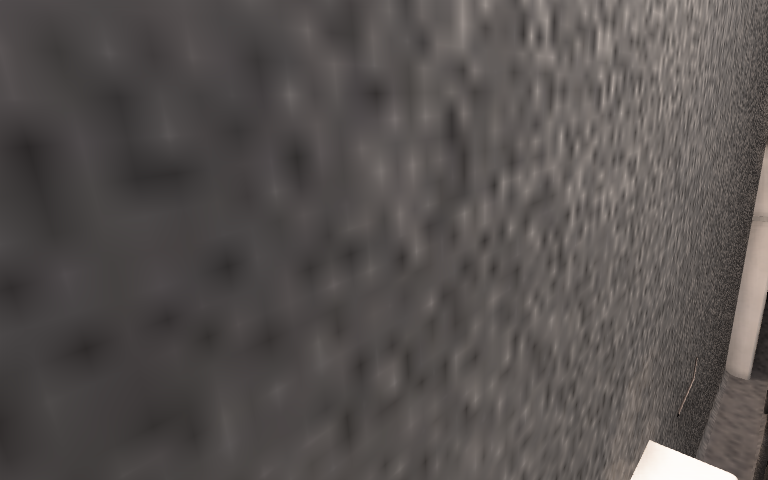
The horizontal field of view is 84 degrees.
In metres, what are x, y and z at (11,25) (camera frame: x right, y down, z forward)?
(-0.073, -0.042, 0.084)

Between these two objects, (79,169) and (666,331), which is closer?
(79,169)

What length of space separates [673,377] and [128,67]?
0.99 metres

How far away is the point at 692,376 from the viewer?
3.443ft

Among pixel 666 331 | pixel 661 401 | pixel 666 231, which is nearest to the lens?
pixel 666 231

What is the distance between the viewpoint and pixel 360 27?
14.7 centimetres

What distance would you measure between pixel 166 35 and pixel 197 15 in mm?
10

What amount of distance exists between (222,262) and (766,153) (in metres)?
2.25

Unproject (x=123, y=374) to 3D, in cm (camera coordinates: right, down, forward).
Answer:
(-6.6, 3.4, 10.9)

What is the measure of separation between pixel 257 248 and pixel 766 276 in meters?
2.34

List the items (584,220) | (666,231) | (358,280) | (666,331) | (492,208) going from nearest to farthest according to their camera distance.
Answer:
1. (358,280)
2. (492,208)
3. (584,220)
4. (666,231)
5. (666,331)

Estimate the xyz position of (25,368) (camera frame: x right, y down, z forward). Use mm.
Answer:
(-78, 28, 94)

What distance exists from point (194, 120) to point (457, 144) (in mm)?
120

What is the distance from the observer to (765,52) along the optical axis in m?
1.14

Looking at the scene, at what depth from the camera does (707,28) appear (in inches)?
22.03

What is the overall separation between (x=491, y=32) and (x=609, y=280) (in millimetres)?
296

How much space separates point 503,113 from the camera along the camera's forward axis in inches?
8.78

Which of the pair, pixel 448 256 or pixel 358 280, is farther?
pixel 448 256

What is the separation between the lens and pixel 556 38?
9.98 inches

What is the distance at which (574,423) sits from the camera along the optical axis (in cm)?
39.7

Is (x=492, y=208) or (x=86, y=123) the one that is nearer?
(x=86, y=123)

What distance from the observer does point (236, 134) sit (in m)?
0.12

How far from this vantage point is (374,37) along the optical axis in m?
0.15
